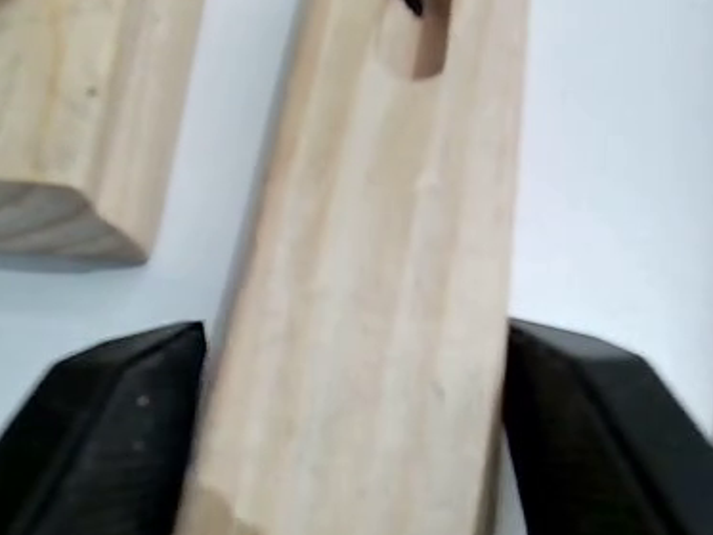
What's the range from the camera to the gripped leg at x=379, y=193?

Around 87 mm

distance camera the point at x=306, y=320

Around 80 mm

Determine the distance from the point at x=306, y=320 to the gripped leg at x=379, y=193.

Around 22 mm

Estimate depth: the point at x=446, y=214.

Around 86 mm

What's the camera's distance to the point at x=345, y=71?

Around 94 mm

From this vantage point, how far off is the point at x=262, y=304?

Around 80 mm

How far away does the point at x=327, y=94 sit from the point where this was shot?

Around 92 mm

